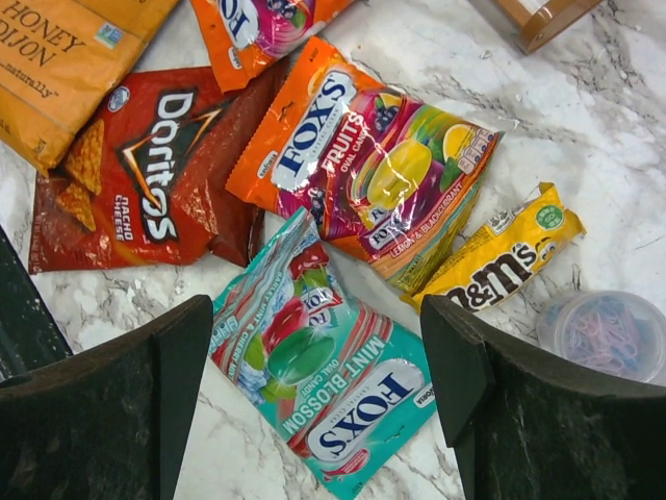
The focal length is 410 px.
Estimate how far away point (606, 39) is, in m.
0.294
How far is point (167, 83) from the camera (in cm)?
33.8
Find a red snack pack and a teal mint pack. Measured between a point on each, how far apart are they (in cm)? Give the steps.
Red snack pack: pixel (137, 197), depth: about 31.5 cm
Teal mint pack: pixel (336, 375), depth: about 26.7 cm
Difference in the image plane: about 19.6 cm
Depth difference = 31.5 - 26.7 = 4.8 cm
Straight-line distance = sqrt(difference in the image plane^2 + depth difference^2) = sqrt(19.6^2 + 4.8^2) = 20.2 cm
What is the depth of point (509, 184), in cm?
29.6
